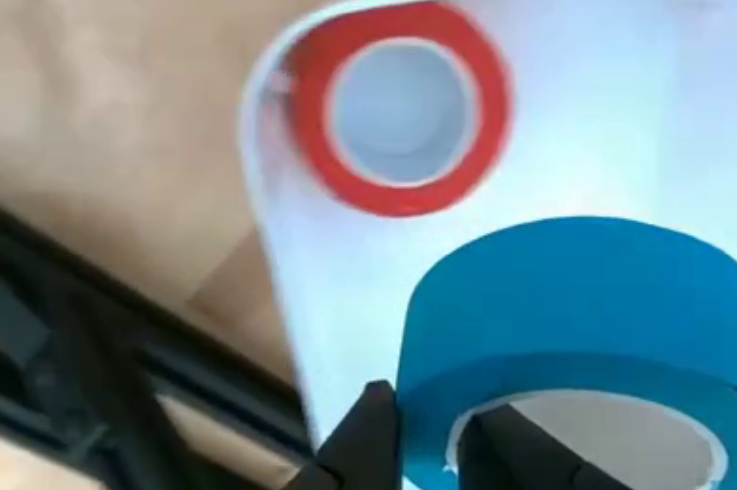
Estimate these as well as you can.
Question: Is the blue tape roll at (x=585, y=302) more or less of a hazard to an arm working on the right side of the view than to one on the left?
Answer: more

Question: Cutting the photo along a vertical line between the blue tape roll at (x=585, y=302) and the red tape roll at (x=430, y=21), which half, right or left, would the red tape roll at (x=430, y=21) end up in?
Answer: left

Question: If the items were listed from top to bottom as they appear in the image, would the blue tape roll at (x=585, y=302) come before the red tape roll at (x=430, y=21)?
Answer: no

